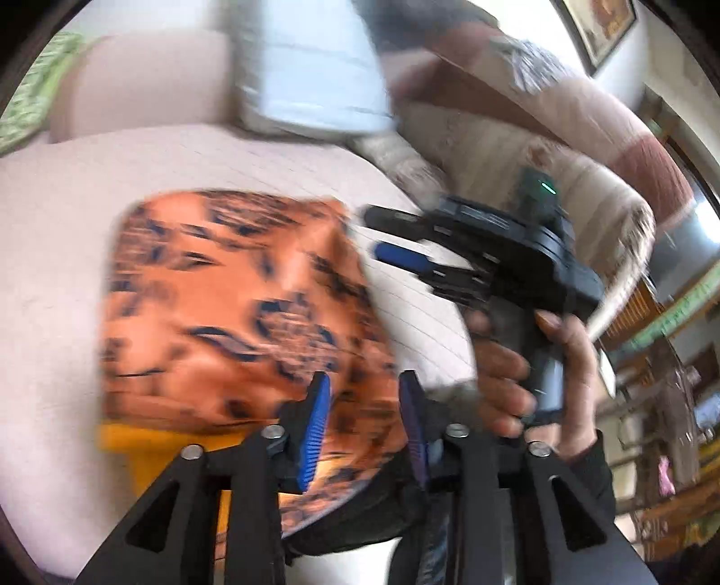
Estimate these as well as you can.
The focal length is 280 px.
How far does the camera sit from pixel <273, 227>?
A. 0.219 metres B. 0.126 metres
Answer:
A
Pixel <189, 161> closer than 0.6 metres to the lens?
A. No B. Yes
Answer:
B
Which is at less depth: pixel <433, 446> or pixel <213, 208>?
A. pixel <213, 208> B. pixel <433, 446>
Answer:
B
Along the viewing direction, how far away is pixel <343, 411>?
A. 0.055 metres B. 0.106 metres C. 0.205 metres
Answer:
C
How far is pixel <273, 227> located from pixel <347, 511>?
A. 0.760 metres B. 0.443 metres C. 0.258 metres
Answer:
C
